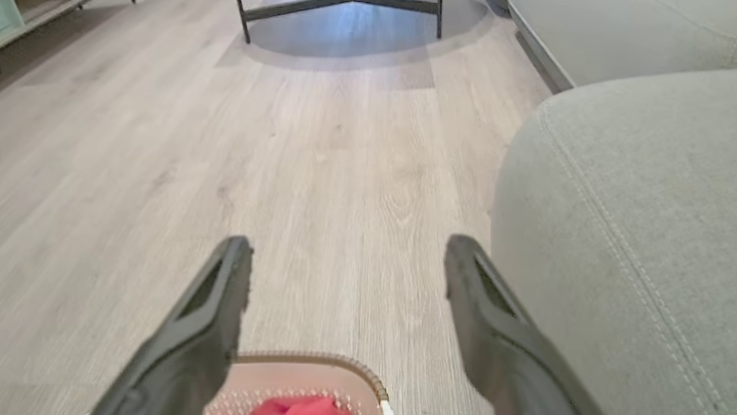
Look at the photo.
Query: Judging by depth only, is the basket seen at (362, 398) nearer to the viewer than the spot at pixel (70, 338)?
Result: Yes.
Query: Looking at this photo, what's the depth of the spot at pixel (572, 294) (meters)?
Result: Around 0.393 meters.
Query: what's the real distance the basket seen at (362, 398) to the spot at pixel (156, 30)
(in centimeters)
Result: Around 205.9 centimeters.
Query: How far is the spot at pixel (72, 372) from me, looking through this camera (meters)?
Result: Around 0.713 meters.
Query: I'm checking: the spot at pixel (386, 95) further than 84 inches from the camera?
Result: No.
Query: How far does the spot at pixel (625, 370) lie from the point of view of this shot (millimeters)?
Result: Around 328 millimeters.
